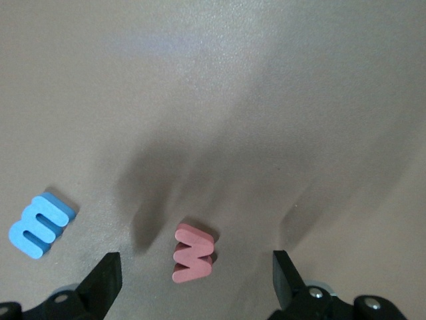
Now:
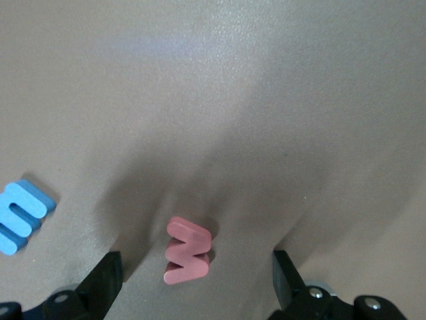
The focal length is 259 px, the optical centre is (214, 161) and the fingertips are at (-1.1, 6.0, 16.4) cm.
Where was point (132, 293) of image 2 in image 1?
[144, 290]
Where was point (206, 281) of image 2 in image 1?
[209, 280]
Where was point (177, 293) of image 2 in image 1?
[184, 290]
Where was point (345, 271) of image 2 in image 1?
[333, 261]
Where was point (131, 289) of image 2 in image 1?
[143, 287]
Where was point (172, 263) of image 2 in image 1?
[179, 264]
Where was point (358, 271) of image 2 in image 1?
[345, 260]
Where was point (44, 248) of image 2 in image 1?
[66, 252]
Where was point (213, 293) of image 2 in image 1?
[216, 290]
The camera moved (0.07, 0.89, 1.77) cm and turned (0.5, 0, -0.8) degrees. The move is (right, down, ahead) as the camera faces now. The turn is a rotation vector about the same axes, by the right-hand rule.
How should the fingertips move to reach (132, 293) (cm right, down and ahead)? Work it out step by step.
In image 1: (144, 290)
Lens distortion: small
Corrected for the turn = (144, 290) rotated by (-0.5, 0, 0.8) degrees = (142, 292)
Shift in x = 142 - 132 = 10 px
Pixels from centre = 142 - 214 = -72 px
Depth = (focal length * move right - pixels from centre * move ahead) / shift = (259 * 0.07 - (-72) * 1.77) / 10 = (18.13 - (-127.44)) / 10 = 145.57 / 10 = 14.6 cm
Right of the camera = (x - centre x) * depth / focal length = (132 - 214) * 14.6 / 259 = -4.6 cm
Down from the camera = (y - centre y) * depth / focal length = (293 - 161) * 14.6 / 259 = 7.4 cm
Offset = (right, down, depth) - fingertips = (-4.6, 7.4, 14.6) - (-1.1, 6.0, 16.4) = (-3.5, 1.4, -1.8) cm
Between the fingers? maybe
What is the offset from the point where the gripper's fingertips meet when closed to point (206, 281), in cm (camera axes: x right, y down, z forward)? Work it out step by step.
In image 1: (209, 280)
Lens distortion: small
Corrected for the turn = (209, 280) rotated by (-0.5, 0, 0.8) degrees = (207, 283)
Shift in y = 283 - 281 = 2 px, too small to triangulate
Depth by eye ~ 14.7 cm
Right of the camera = (x - centre x) * depth / focal length = (206 - 214) * 14.7 / 259 = -0.5 cm
Down from the camera = (y - centre y) * depth / focal length = (281 - 161) * 14.7 / 259 = 6.8 cm
Offset = (right, down, depth) - fingertips = (-0.5, 6.8, 14.7) - (-1.1, 6.0, 16.4) = (0.6, 0.8, -1.7) cm
Between the fingers? yes
